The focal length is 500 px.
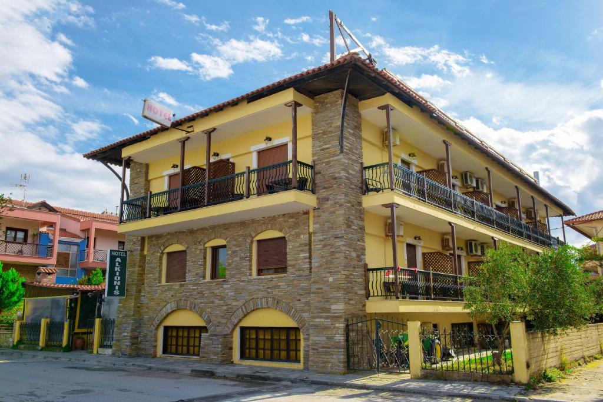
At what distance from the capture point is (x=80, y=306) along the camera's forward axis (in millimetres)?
21188

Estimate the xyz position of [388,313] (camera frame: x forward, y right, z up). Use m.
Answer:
(14.62, 2.53, -3.28)

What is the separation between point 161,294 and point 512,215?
16726 millimetres

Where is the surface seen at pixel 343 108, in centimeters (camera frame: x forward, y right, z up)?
(1373, 114, 255)

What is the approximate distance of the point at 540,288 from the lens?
10.9 m

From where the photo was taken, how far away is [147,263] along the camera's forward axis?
727 inches

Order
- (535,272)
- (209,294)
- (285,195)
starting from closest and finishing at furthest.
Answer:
(535,272), (285,195), (209,294)

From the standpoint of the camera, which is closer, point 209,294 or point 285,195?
point 285,195

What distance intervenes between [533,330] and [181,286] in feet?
35.8

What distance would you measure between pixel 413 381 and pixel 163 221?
9577 millimetres

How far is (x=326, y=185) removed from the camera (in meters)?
14.0

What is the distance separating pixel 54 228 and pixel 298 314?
24.0 m

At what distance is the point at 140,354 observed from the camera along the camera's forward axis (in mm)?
17734

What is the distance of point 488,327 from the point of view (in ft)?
66.4

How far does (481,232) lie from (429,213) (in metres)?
4.14

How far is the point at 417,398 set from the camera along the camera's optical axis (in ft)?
31.1

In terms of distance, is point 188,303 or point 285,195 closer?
point 285,195

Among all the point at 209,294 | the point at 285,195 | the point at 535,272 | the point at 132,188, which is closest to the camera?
the point at 535,272

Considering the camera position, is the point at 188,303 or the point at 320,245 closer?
the point at 320,245

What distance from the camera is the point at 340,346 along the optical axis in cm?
1255

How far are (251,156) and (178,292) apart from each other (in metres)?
5.23

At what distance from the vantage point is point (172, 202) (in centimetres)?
1728

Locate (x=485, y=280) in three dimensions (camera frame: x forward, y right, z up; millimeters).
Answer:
(11281, 4138, -1787)
